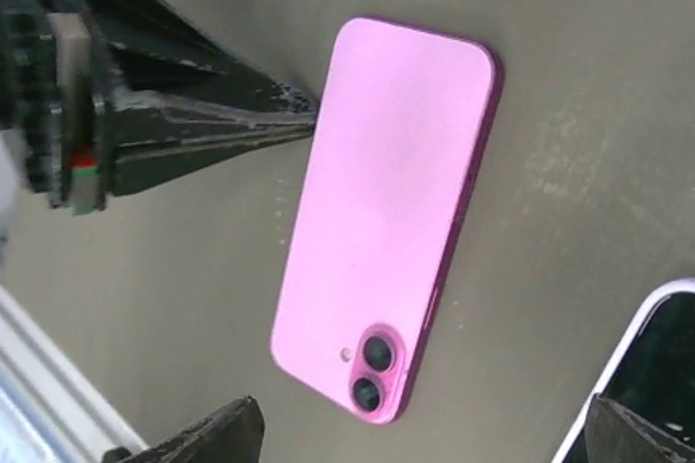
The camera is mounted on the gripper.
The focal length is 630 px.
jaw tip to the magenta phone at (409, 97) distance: 5 inches.
